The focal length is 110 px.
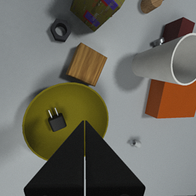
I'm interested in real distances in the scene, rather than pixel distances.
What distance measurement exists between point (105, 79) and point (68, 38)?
0.388 ft

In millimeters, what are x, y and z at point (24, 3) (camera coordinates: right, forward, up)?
(-127, 180, 161)

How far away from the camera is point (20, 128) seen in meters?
0.216

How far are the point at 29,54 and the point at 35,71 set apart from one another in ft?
0.105

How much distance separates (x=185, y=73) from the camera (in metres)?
0.239

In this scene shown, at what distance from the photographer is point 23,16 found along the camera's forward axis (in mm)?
183

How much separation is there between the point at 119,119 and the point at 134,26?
226 millimetres

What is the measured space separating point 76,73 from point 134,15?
0.635 feet

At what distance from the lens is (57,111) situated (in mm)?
236

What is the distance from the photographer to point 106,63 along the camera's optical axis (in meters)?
0.263

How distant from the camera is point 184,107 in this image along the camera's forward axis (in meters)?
0.337

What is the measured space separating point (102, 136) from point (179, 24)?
0.986 ft

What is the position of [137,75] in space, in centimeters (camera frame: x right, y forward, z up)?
(9.7, 29.4, 5.6)

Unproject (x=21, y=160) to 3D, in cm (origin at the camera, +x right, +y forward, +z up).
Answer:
(-16.7, 23.0, -13.8)

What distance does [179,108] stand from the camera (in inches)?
12.98

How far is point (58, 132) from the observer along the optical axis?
0.806 ft

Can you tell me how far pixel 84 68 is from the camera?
0.693 ft
